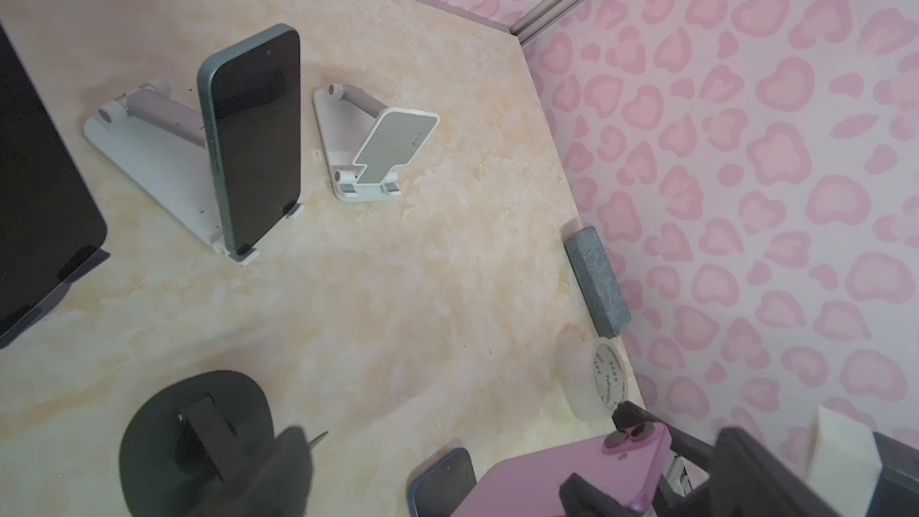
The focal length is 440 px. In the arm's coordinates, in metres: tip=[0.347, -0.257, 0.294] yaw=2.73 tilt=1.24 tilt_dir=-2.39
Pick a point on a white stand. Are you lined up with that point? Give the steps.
White stand: pixel (161, 152)
Going straight down, the gripper lands at: (142, 484)
Gap right in the picture ~ -0.064 m (measured in the arm's xy plane; from this camera angle, the point appears right of the landing spot)
Gap up in the picture ~ 0.188 m
Picture right, in the arm's axes = (cos(yaw), sin(yaw)) = (cos(2.73), sin(2.73)) = (-0.916, 0.400)
Picture up, in the arm's axes = (-sin(yaw), cos(yaw)) = (-0.400, -0.916)
Move = gap right * picture right + gap up * picture up = -0.064 * (-0.916, 0.400) + 0.188 * (-0.400, -0.916) = (-0.017, -0.198) m
New position = tip + move = (0.347, -0.257) + (-0.017, -0.198) = (0.330, -0.455) m
Distance to move = sqrt((-0.017)**2 + (-0.198)**2) = 0.199 m
Lined up (within 0.02 m)? 0.199 >= 0.02, so no
